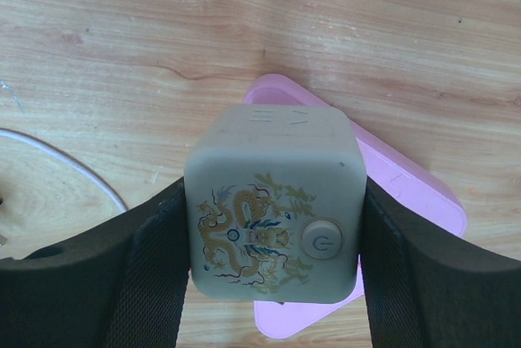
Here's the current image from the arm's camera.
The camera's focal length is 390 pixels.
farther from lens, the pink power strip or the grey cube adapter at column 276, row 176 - the pink power strip
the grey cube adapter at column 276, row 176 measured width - 5.2 cm
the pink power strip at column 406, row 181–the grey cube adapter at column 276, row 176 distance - 10.8 cm
